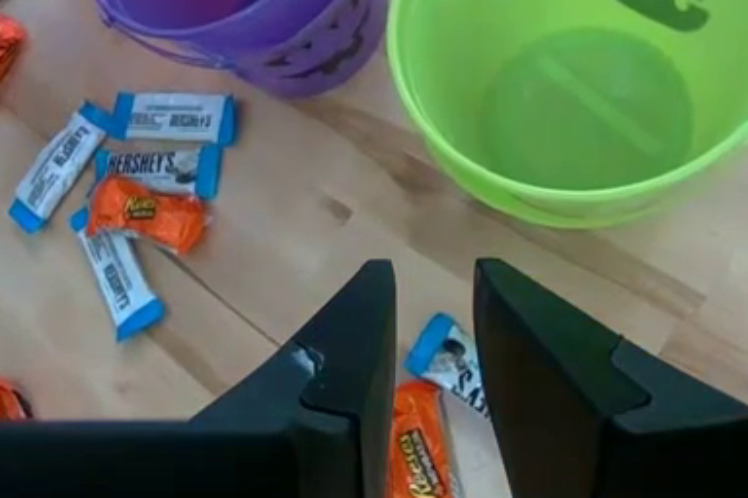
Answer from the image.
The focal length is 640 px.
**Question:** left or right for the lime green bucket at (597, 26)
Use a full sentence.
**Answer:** To bring the tool in line with the lime green bucket at (597, 26), nudge it right.

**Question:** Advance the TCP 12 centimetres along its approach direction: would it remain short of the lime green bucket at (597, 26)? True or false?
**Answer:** True

